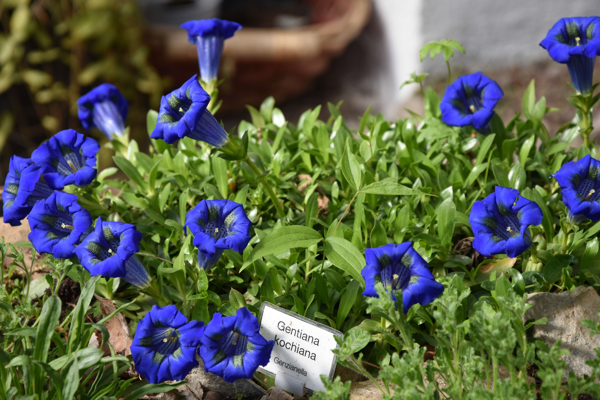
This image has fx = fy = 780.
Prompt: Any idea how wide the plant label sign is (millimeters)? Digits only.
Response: 58

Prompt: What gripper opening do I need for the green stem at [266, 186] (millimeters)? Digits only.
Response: 5

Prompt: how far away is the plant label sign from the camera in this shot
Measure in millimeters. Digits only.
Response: 540

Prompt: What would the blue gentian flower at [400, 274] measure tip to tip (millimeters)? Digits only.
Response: 53

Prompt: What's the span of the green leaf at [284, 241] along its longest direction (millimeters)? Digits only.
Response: 60

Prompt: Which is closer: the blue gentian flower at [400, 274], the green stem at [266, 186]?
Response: blue gentian flower

